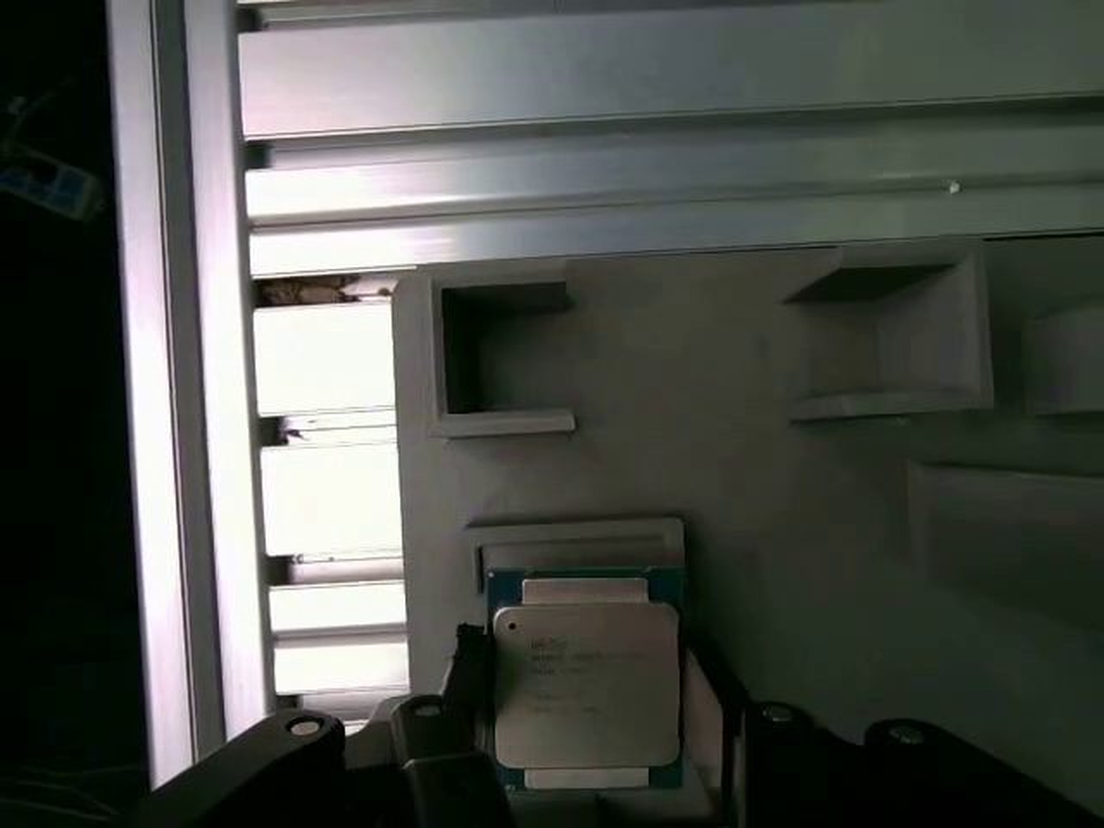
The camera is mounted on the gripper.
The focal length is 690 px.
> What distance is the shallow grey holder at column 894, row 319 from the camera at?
178 mm.
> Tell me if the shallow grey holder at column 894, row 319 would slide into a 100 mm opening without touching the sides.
Yes.
